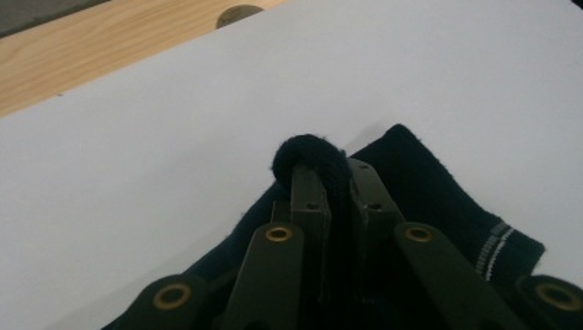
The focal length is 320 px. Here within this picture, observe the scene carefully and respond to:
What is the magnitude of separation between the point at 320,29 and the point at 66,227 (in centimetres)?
21.8

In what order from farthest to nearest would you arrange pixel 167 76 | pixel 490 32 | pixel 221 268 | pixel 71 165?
pixel 490 32 > pixel 167 76 > pixel 71 165 > pixel 221 268

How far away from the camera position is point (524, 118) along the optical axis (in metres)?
0.22

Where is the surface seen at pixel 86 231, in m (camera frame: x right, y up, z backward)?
(-0.116, -0.038, -0.179)

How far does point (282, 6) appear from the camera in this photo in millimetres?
256

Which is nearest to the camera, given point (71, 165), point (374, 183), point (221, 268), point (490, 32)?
point (374, 183)

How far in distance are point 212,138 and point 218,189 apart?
1.40 inches

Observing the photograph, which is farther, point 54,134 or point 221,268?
point 54,134

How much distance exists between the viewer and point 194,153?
0.660 ft

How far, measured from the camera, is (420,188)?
0.18 meters

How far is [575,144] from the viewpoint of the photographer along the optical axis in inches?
8.41

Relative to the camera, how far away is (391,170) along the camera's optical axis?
18.6cm

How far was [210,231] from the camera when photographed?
18.2 centimetres

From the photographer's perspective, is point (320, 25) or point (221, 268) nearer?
point (221, 268)

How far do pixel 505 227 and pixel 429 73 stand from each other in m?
0.12

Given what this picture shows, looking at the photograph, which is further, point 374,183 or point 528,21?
point 528,21

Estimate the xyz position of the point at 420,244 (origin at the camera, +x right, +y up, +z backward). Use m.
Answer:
(0.028, -0.017, -0.066)

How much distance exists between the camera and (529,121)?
220mm

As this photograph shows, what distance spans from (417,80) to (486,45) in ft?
0.24

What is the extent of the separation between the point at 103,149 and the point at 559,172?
0.974 ft

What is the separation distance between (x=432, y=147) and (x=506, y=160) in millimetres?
50

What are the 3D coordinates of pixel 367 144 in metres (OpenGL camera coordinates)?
(0.050, 0.013, -0.208)

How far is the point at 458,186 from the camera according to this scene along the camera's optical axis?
0.18m
